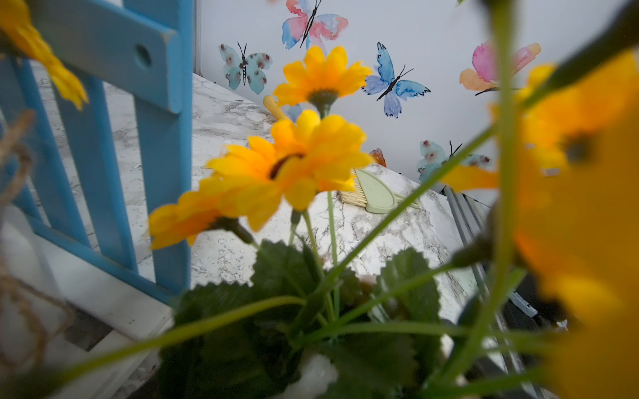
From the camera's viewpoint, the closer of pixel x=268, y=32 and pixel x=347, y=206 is pixel x=347, y=206.
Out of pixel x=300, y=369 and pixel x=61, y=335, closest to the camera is pixel x=300, y=369.
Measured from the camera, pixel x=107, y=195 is one hundred eleven millimetres away.
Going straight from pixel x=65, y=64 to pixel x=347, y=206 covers two hundred seventy-six millimetres.
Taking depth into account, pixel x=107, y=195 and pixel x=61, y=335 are seventy-three millimetres apart.
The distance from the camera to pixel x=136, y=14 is sixty-three millimetres.
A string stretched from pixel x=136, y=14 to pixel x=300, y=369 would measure one hundred fifteen millimetres.
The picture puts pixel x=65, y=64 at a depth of seventy-six millimetres.
